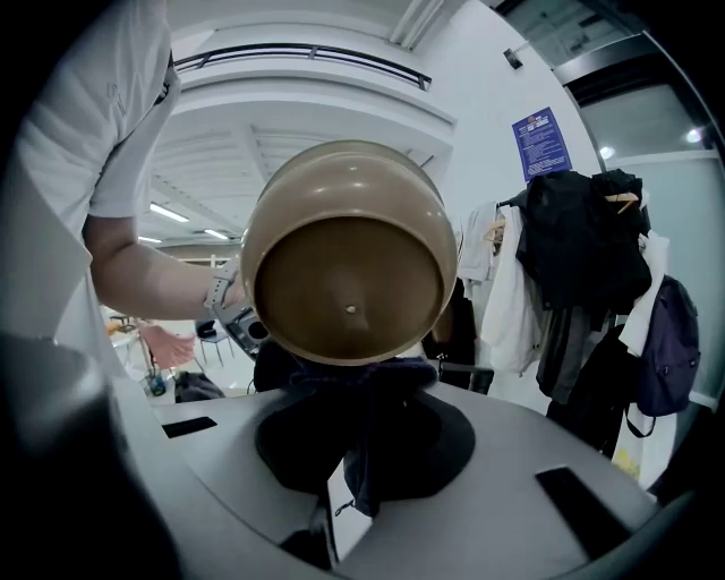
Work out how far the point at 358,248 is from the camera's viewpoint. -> ~6.6 cm
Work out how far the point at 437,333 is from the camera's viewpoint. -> ~101.0 cm
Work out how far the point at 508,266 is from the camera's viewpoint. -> ~56.4 cm
